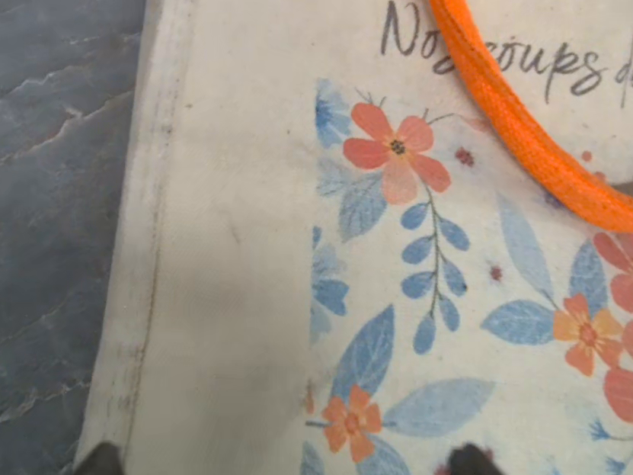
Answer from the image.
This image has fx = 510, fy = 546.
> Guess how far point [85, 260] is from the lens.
about 17.3 cm
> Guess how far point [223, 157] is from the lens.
about 17.2 cm
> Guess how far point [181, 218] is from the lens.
about 16.4 cm
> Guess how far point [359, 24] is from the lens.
about 19.3 cm
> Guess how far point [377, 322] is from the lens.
about 17.5 cm
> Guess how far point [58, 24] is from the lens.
about 19.1 cm
